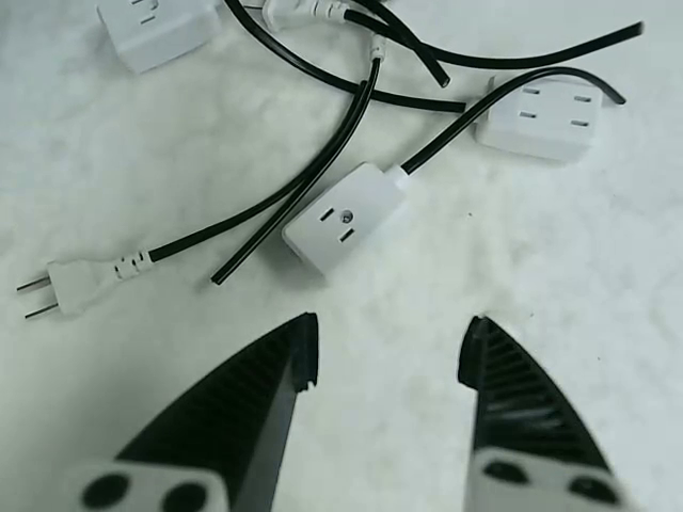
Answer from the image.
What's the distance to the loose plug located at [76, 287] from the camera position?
about 201 millimeters
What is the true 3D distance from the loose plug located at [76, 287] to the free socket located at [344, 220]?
about 115 millimeters
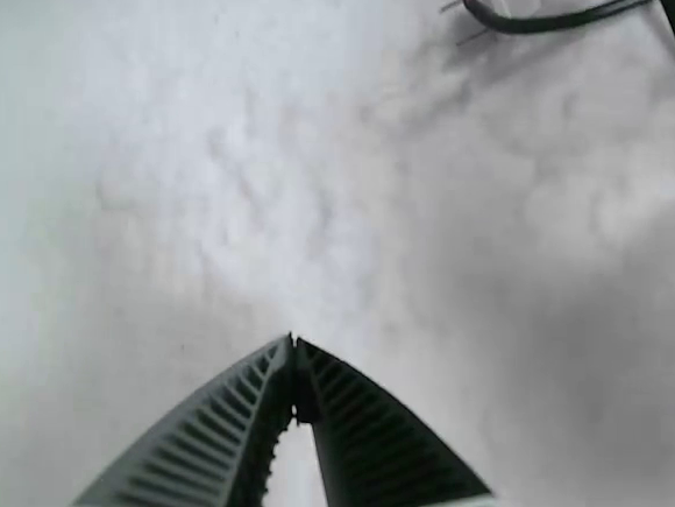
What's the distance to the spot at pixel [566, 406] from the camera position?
about 163 millimeters
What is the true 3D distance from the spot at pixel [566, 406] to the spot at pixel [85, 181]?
about 195 millimeters
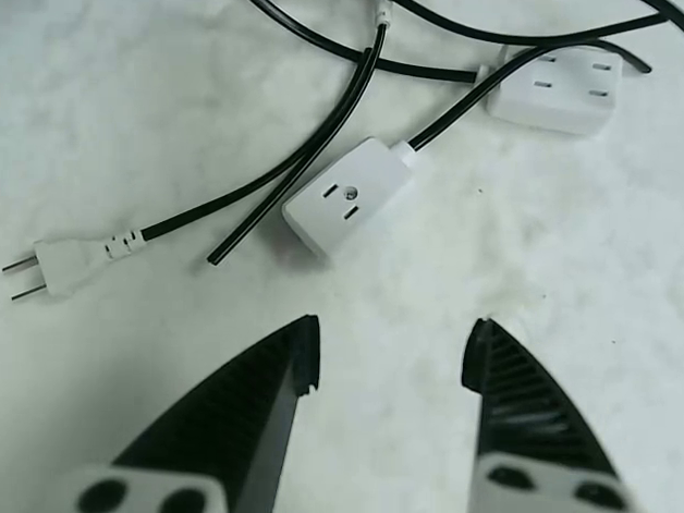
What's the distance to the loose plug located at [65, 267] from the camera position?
about 195 millimeters
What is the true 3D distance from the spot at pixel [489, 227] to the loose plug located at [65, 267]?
about 171 millimeters
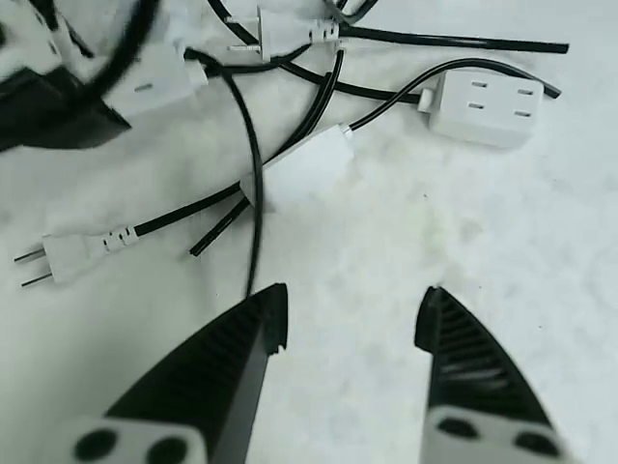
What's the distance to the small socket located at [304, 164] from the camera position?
about 190 millimeters
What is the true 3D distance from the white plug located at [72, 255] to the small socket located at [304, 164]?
about 115 millimeters
